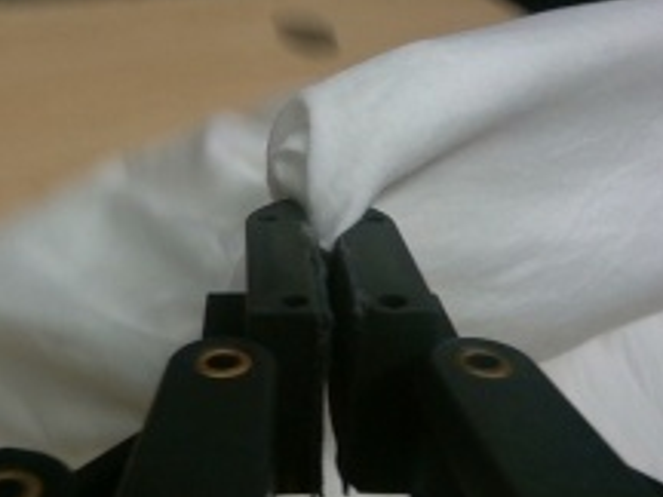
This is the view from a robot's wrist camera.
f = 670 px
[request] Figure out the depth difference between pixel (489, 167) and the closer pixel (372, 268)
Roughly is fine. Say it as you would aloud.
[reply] Five centimetres
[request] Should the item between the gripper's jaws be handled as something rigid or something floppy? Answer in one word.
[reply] Floppy
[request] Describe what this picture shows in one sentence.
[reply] A black two-jawed gripper is pinching a fold of white fabric, with a light brown surface in the background.
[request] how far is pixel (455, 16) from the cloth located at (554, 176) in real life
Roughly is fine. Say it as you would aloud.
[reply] Forty-five centimetres
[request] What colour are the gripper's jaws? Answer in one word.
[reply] Black
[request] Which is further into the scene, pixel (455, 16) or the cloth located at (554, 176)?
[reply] Pixel (455, 16)
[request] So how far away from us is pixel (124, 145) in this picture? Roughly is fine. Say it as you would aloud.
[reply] Thirty-four centimetres
